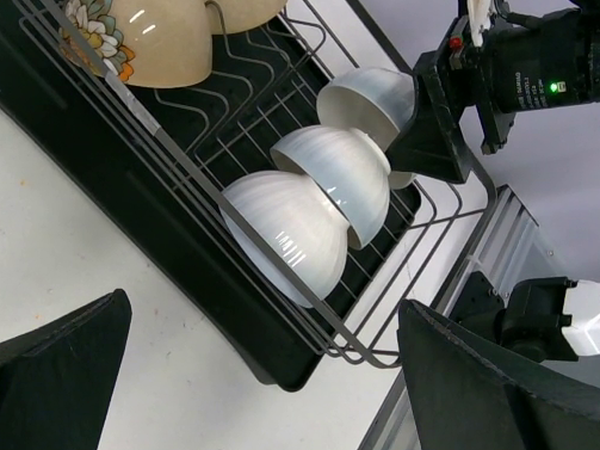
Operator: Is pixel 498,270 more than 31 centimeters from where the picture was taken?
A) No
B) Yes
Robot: B
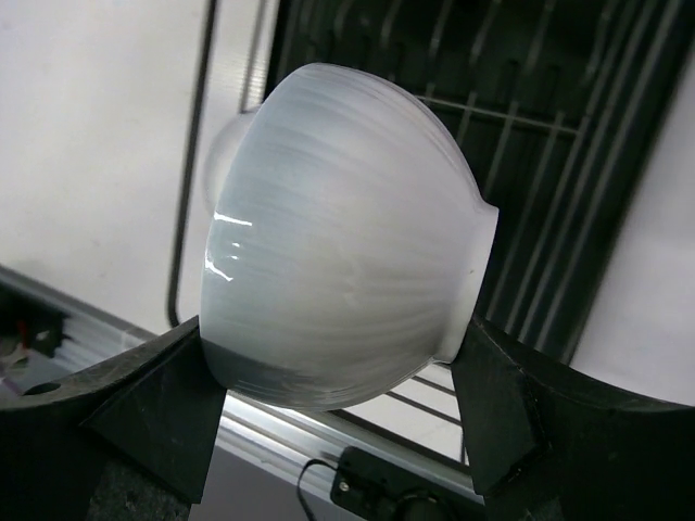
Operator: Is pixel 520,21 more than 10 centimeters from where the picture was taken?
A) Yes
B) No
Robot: A
